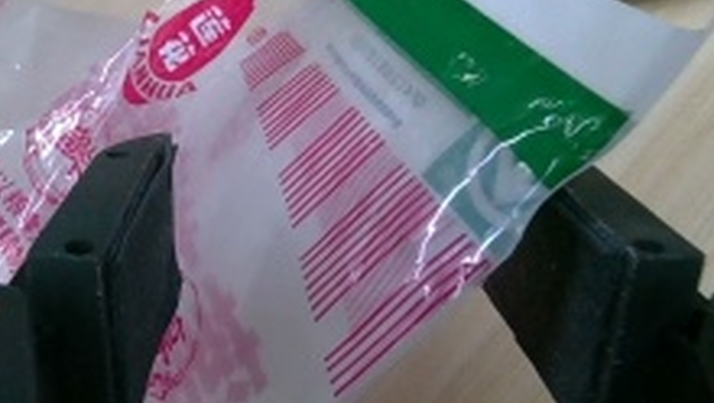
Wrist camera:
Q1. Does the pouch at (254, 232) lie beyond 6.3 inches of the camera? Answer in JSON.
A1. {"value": false}

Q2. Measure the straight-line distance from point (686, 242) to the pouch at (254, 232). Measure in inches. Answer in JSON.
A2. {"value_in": 2.2}

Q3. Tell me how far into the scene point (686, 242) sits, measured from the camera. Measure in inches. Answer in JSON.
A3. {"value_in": 3.1}

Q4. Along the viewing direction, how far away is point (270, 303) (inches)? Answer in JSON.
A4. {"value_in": 3.9}

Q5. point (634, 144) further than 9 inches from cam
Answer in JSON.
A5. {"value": false}

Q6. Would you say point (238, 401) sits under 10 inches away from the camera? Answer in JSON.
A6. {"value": true}

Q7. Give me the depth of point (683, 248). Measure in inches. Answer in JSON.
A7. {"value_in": 3.1}

